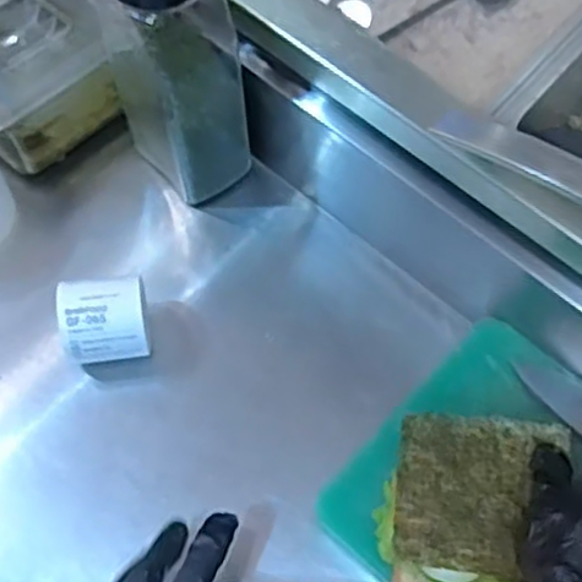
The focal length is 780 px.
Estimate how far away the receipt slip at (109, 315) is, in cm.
56.1
